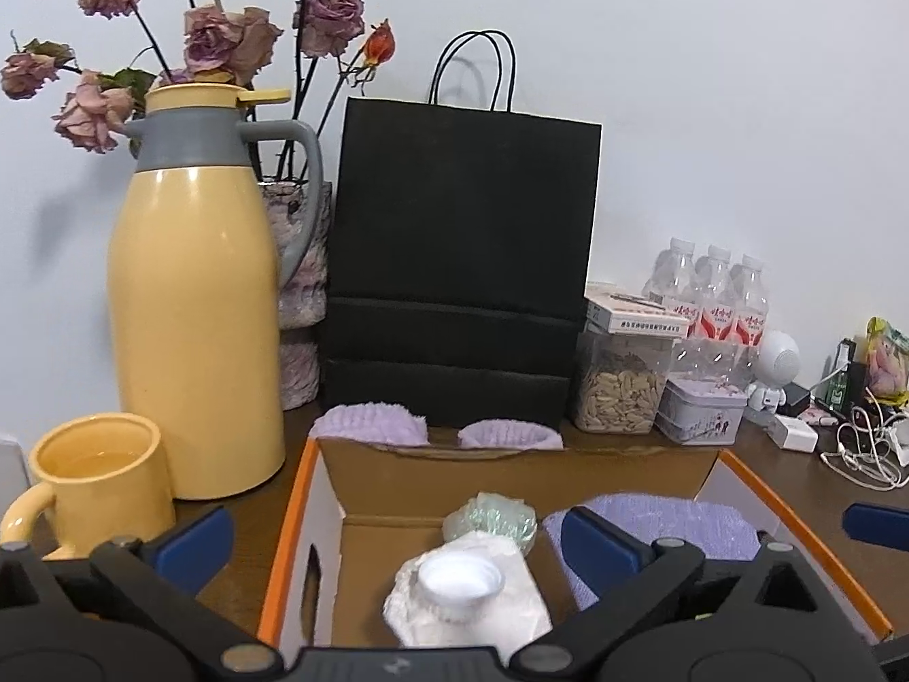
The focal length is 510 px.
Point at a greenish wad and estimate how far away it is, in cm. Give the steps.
Location: (490, 516)
Opposite edges: (449, 515), (537, 527)
Apparent size = √((537 − 449)² + (527 − 515)²) = 89 px
True size ≈ 5.5 cm
Depth = focal length × true size / apparent size = 510 × 5.5 / 89 = 31.5 cm
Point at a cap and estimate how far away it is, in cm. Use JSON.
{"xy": [461, 581], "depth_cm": 22.1}
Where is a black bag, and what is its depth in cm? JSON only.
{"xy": [459, 254], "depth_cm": 47.5}
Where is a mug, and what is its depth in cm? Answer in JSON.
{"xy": [103, 479], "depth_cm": 26.0}
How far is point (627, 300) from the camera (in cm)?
49.6
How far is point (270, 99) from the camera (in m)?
0.315
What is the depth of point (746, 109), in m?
0.492
